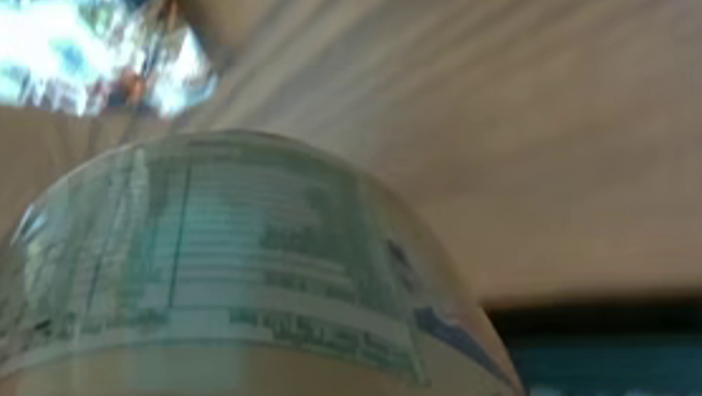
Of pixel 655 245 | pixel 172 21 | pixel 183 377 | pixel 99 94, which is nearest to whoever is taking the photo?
pixel 183 377

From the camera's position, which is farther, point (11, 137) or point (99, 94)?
point (11, 137)

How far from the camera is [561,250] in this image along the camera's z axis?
1.049 ft

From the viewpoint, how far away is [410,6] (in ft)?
0.735

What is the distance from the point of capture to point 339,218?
8.7 centimetres

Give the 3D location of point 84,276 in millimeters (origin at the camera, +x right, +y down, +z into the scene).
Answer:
(-26, 8, 77)

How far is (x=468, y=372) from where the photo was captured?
0.079m

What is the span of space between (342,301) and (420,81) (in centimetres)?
18.4

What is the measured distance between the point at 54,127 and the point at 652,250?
254mm

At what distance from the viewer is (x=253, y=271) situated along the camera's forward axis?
7.6cm

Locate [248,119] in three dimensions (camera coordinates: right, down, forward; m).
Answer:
(-0.039, -0.029, 0.305)

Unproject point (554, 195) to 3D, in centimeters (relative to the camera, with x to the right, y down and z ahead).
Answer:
(6.6, -0.1, 28.7)

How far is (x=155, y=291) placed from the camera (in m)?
0.073

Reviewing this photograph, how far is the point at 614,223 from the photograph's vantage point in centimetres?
29.2

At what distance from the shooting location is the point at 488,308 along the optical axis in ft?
1.290

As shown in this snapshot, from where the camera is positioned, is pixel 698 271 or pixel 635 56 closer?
pixel 635 56

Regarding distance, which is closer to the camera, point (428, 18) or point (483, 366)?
point (483, 366)

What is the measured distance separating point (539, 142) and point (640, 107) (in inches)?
1.40

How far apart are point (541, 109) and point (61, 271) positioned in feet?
0.627

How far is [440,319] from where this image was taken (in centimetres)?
8.3

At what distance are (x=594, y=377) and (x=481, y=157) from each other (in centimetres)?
15.5

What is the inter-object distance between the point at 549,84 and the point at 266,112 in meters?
0.103

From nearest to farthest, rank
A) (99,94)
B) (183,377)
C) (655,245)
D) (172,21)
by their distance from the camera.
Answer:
1. (183,377)
2. (172,21)
3. (99,94)
4. (655,245)
